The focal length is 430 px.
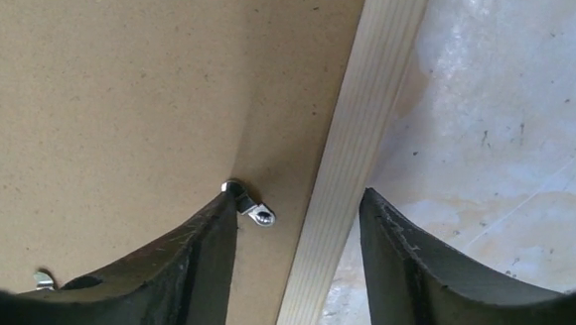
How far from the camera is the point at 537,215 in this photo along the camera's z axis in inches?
5.84

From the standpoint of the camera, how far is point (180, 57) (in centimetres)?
13.3

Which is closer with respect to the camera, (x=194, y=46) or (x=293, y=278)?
(x=194, y=46)

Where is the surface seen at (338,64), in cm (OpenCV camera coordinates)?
(1.5, -2.9, 12.6)

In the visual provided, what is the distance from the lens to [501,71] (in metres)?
0.125

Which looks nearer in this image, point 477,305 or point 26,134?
point 477,305

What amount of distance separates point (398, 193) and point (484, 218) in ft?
0.106

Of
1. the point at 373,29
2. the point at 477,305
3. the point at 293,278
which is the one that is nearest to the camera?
the point at 477,305

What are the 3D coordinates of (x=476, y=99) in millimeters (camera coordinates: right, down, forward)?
(59, -20, 131)

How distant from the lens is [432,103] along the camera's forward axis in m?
0.134

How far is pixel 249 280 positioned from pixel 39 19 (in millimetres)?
119

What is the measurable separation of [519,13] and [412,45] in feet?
0.105

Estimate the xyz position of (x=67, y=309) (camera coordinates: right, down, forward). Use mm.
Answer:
(-22, 14, 44)

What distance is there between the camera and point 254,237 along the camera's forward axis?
16.5 centimetres

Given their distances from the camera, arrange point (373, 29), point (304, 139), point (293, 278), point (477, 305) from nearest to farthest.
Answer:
1. point (477, 305)
2. point (373, 29)
3. point (304, 139)
4. point (293, 278)

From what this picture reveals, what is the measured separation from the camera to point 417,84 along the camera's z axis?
131 millimetres

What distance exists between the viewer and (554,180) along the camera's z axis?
0.140 m

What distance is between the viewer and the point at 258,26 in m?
0.124

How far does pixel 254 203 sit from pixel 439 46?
0.082m

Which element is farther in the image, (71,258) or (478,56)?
(71,258)

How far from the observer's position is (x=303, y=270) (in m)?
0.170

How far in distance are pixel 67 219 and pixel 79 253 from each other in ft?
0.055

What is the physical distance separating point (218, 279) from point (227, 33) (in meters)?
0.070
